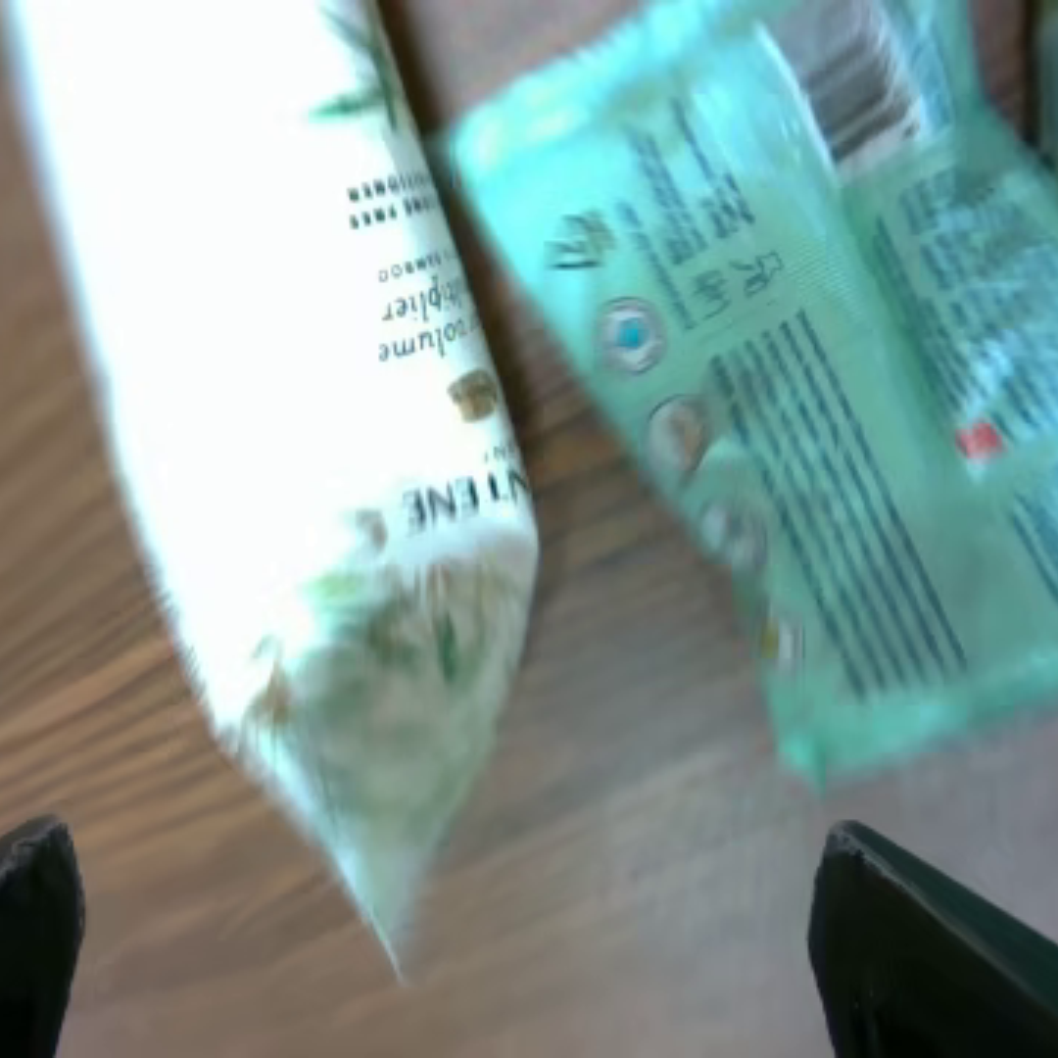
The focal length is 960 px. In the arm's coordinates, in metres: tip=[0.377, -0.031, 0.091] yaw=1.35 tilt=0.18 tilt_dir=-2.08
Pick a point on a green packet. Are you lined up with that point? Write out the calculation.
Green packet: pixel (786, 233)
Where the gripper would land: (524, 543)
Gap right in the image ≈ 0.038 m
Gap up in the image ≈ 0.057 m
Image right, in the arm's axes = (cos(yaw), sin(yaw)) = (cos(1.35), sin(1.35)) = (0.219, 0.976)
Image up, in the arm's axes = (-sin(yaw), cos(yaw)) = (-0.976, 0.219)
Move = gap right * image right + gap up * image up = 0.038 * (0.219, 0.976) + 0.057 * (-0.976, 0.219) = (-0.047, 0.050) m
Target = tip + move = (0.377, -0.031) + (-0.047, 0.050) = (0.330, 0.019) m
Distance to move = sqrt((-0.047)^2 + 0.050^2) = 0.069 m
Lined up (within 0.02 m)? 0.069 >= 0.02, so no
